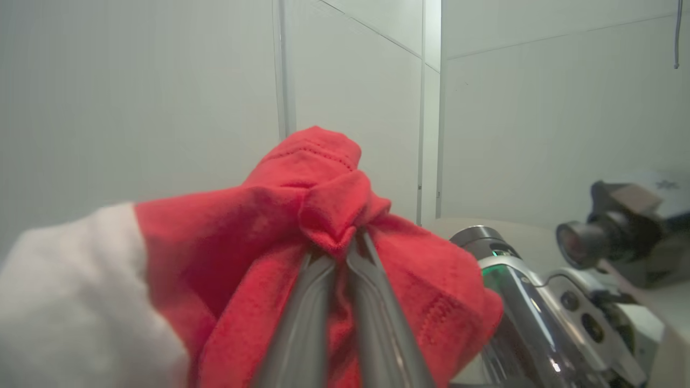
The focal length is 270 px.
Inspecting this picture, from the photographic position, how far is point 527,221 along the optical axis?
1083mm

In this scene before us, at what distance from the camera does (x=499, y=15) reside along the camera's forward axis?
996mm

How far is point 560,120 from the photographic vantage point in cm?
96.7

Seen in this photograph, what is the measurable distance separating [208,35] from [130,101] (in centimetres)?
22.6

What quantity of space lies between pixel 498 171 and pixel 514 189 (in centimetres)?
9.8

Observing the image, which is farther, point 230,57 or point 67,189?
point 230,57

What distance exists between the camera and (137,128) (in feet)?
1.712

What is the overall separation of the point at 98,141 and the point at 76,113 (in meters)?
0.056

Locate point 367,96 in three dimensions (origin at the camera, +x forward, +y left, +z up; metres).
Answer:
(1.000, -0.090, 0.345)

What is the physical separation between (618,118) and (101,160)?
4.846 ft

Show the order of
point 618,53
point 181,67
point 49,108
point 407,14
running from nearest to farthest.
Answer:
1. point 49,108
2. point 181,67
3. point 618,53
4. point 407,14

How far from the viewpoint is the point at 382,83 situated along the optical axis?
3.460 ft

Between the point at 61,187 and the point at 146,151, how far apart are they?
15.2 centimetres

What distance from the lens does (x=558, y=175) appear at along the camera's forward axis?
3.280ft

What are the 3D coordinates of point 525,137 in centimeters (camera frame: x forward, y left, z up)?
(103.9, -72.8, 19.9)

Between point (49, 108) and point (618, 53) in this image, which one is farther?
point (618, 53)

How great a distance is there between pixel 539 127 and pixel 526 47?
12.28 inches

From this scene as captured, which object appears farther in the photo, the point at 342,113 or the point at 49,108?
the point at 342,113

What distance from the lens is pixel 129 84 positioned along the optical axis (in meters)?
0.497

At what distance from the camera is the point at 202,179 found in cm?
64.3

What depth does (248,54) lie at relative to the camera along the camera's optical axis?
0.672 m

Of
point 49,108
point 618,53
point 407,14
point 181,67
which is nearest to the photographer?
point 49,108

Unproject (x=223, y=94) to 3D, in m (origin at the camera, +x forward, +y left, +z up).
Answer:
(0.647, 0.294, 0.229)
